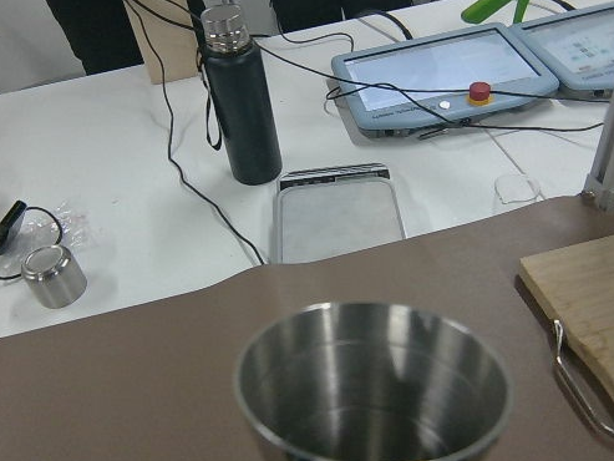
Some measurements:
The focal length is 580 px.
In this picture, how far from the camera is the spot at pixel x=47, y=293 in mm? Tell me briefly.
Answer:
It's 643 mm away.
In this picture, how far from the camera is the spot at pixel x=45, y=282 in mm? Tell me briefly.
Answer:
It's 631 mm away.
In this picture, how far from the camera is the spot at pixel x=325, y=244 in mm? Tell me briefly.
Answer:
It's 634 mm away.
In this picture, how far from the camera is the spot at pixel x=86, y=162 in mm? Tell me briefly.
Answer:
It's 865 mm away.
